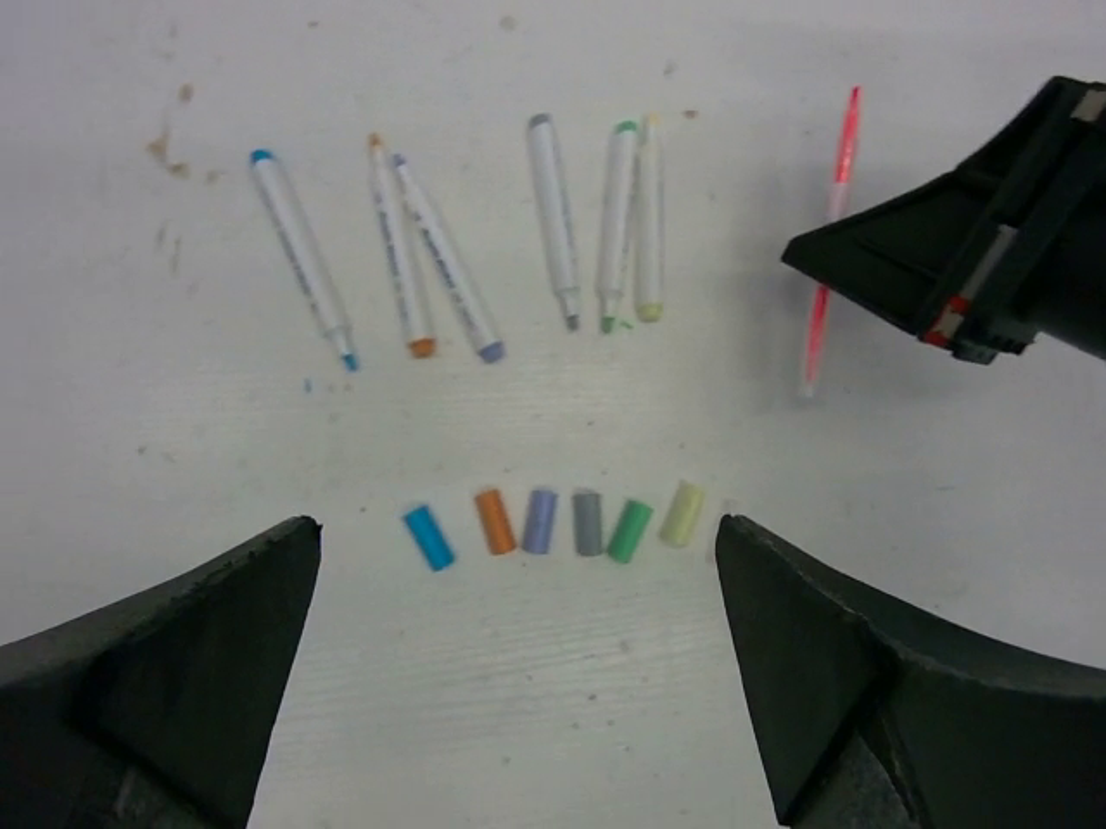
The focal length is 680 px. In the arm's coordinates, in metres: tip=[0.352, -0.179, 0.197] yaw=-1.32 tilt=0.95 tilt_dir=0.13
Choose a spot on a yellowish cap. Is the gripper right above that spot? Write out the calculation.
Yellowish cap: at (681, 518)
Spot straight below the gripper: (479, 508)
Gap right in the picture ≈ 0.104 m
Gap up in the picture ≈ -0.006 m
Picture right, in the arm's axes = (cos(yaw), sin(yaw)) = (cos(-1.32), sin(-1.32)) = (0.248, -0.969)
Picture up, in the arm's axes = (-sin(yaw), cos(yaw)) = (0.969, 0.248)
Move = gap right × picture right + gap up × picture up = 0.104 × (0.248, -0.969) + (-0.006) × (0.969, 0.248) = (0.020, -0.102) m
New position = tip + move = (0.352, -0.179) + (0.020, -0.102) = (0.372, -0.281) m
Length of the move = √(0.020² + (-0.102)²) = 0.104 m
Lined up (within 0.02 m)? 0.104 ≥ 0.02, so no
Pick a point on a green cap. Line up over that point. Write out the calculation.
Green cap: at (635, 517)
Spot straight below the gripper: (479, 508)
Gap right in the picture ≈ 0.077 m
Gap up in the picture ≈ -0.004 m
Picture right, in the arm's axes = (cos(yaw), sin(yaw)) = (cos(-1.32), sin(-1.32)) = (0.248, -0.969)
Picture up, in the arm's axes = (-sin(yaw), cos(yaw)) = (0.969, 0.248)
Move = gap right × picture right + gap up × picture up = 0.077 × (0.248, -0.969) + (-0.004) × (0.969, 0.248) = (0.015, -0.076) m
New position = tip + move = (0.352, -0.179) + (0.015, -0.076) = (0.367, -0.255) m
Length of the move = √(0.015² + (-0.076)²) = 0.077 m
Lined up before the move (within 0.02 m)? 0.077 ≥ 0.02, so no
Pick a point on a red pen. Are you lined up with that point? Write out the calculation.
Red pen: at (847, 151)
Spot straight below the gripper: (479, 508)
Gap right in the picture ≈ 0.204 m
Gap up in the picture ≈ 0.201 m
Picture right, in the arm's axes = (cos(yaw), sin(yaw)) = (cos(-1.32), sin(-1.32)) = (0.248, -0.969)
Picture up, in the arm's axes = (-sin(yaw), cos(yaw)) = (0.969, 0.248)
Move = gap right × picture right + gap up × picture up = 0.204 × (0.248, -0.969) + 0.201 × (0.969, 0.248) = (0.245, -0.148) m
New position = tip + move = (0.352, -0.179) + (0.245, -0.148) = (0.597, -0.327) m
Length of the move = √(0.245² + (-0.148)²) = 0.286 m
Lined up (within 0.02 m)? 0.286 ≥ 0.02, so no
